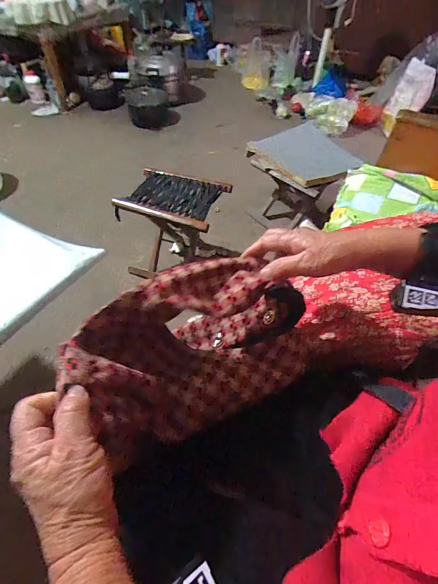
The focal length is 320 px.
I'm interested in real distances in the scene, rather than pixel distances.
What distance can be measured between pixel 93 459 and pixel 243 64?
2811 mm

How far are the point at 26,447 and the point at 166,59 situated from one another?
82.98 inches

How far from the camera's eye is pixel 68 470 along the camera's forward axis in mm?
217

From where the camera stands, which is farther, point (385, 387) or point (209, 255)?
point (209, 255)

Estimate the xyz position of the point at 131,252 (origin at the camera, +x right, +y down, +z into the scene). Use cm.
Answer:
(-34.5, -15.7, 126.7)

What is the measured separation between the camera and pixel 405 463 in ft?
0.750

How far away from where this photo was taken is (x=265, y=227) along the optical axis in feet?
4.611

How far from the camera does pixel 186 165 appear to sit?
217.7 centimetres

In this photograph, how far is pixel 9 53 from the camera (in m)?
1.799

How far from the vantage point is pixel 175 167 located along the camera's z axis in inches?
84.84

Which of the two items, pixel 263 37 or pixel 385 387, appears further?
pixel 263 37

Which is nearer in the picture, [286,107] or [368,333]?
[368,333]

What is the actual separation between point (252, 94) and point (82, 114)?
3.927 ft

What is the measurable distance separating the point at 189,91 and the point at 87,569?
2294 millimetres

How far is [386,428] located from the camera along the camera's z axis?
1.123 feet

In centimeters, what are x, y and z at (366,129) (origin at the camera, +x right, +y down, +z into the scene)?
(104.2, -114.5, 226.6)

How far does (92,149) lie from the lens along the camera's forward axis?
198.6 cm

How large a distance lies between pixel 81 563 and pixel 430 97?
9.516ft

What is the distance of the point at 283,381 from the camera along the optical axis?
0.404m

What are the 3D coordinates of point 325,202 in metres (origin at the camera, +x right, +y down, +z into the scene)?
(0.462, -0.388, 1.391)

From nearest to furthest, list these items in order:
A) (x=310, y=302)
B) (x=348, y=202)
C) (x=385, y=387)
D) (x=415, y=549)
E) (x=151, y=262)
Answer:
(x=415, y=549) → (x=385, y=387) → (x=310, y=302) → (x=348, y=202) → (x=151, y=262)

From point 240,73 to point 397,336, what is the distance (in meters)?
2.608

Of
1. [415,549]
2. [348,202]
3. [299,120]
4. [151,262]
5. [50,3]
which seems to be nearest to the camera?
[415,549]
